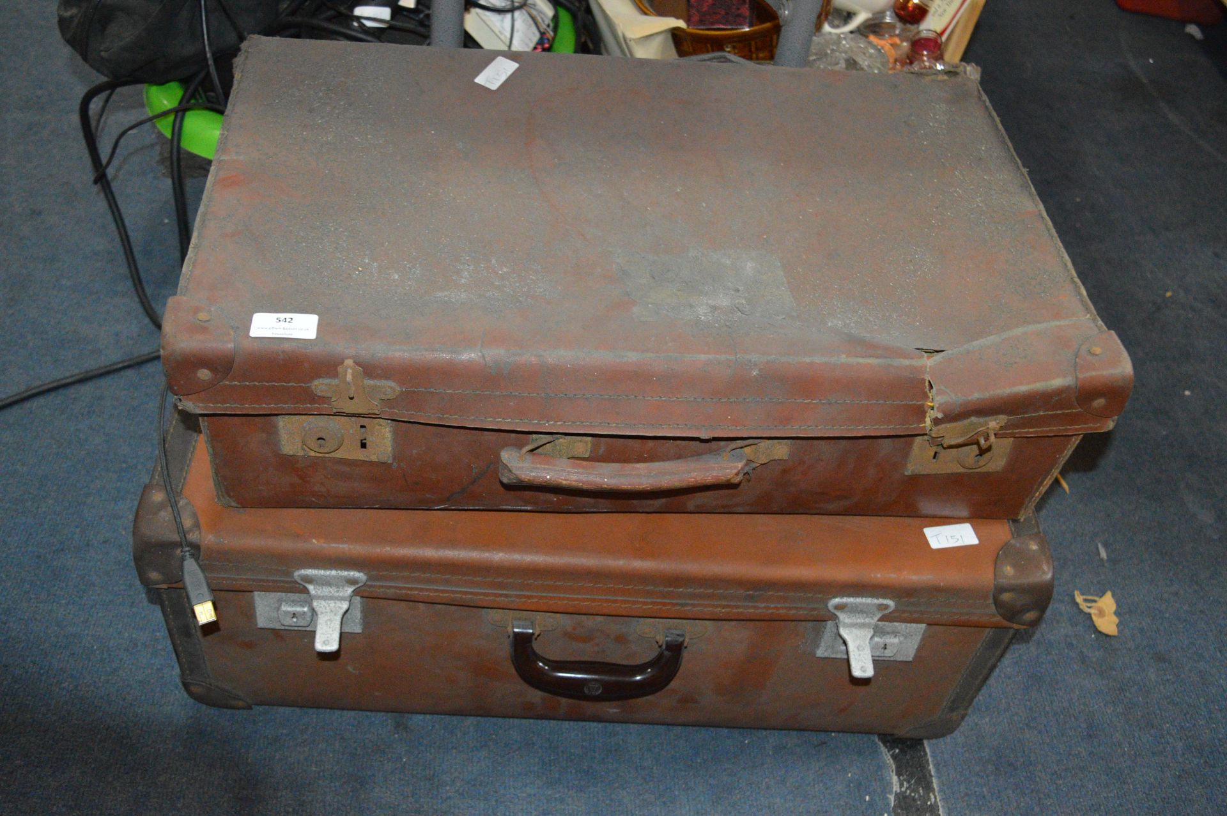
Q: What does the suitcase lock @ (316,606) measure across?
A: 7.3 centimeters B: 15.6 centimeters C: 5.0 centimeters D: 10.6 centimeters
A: A: 7.3 centimeters
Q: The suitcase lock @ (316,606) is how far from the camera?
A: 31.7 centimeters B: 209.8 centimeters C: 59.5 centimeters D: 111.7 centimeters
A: D: 111.7 centimeters
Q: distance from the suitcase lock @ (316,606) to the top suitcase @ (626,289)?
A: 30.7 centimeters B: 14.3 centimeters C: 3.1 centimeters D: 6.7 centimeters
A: A: 30.7 centimeters
